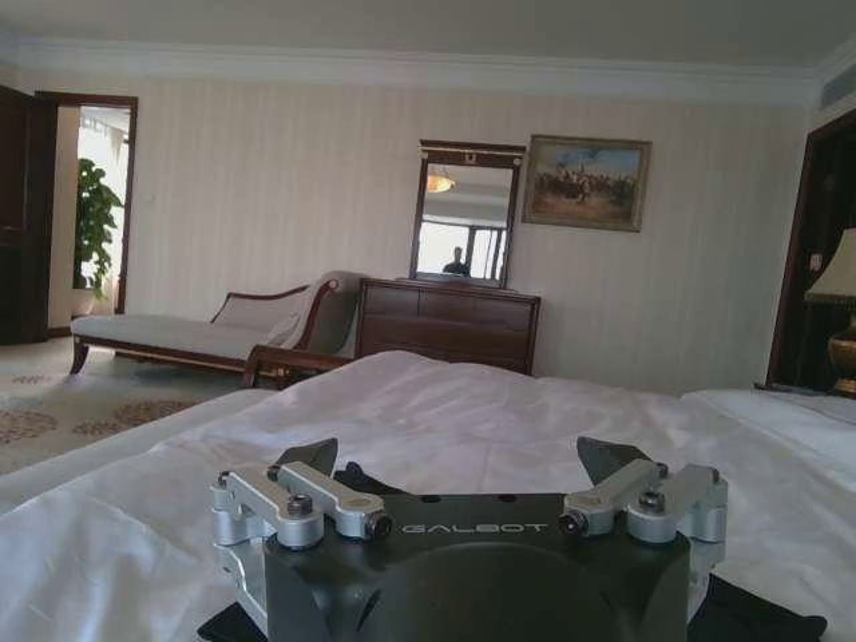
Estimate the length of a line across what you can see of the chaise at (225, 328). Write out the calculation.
Actual size: about 181.2 cm
Edge pixels: (73, 347), (353, 313)
Size in the image = sqrt((353 - 73)^2 + (347 - 313)^2) = 282 px
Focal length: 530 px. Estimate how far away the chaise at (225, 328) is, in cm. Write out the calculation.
Distance = focal length * actual size / size in the image = 530 * 181.2 / 282 = 340.6 cm
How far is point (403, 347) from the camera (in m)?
3.271
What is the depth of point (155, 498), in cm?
55.4
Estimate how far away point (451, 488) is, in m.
0.712
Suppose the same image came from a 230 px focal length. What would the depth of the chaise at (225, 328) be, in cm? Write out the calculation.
Distance = focal length * actual size / size in the image = 230 * 181.2 / 282 = 147.8 cm
